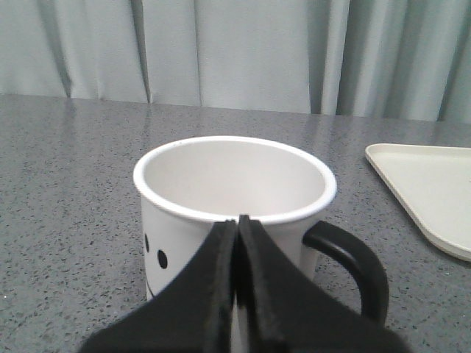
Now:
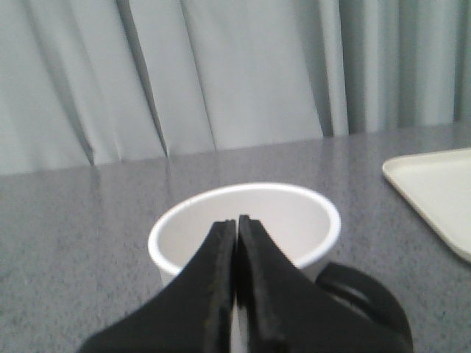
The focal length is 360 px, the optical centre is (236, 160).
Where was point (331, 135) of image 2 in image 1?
[318, 112]
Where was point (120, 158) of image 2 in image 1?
[99, 96]
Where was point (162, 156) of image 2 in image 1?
[144, 102]
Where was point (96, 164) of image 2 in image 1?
[72, 97]
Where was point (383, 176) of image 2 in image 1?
[365, 158]
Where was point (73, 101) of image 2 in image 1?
[58, 25]
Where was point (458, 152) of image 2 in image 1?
[439, 148]
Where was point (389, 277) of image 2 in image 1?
hidden
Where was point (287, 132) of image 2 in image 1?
[276, 101]
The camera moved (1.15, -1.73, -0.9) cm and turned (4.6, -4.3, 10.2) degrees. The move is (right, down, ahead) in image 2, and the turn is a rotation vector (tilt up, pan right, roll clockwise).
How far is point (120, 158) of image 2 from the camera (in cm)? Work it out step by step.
Same point in image 1: (99, 96)
Lens distortion: small
With the camera's turn undone = (99, 96) rotated by (-4.6, 4.3, -10.2) degrees = (124, 149)
Parallax in y = 149 - 158 = -9 px, too small to triangulate
Depth ≈ 65.4 cm
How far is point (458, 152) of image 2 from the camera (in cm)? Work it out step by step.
Same point in image 1: (439, 148)
Lens distortion: small
With the camera's turn undone = (439, 148) rotated by (-4.6, 4.3, -10.2) degrees = (472, 137)
Parallax in y = 137 - 152 = -15 px
Pixels from centre = 137 - 160 = -23 px
Depth = (focal length × move down - pixels from centre × move ahead) / parallax = (360 × (-1.73) - (-23) × (-0.9)) / (-15) = (-622.8 - 20.7) / (-15) = -643.5 / (-15) = 42.9 cm
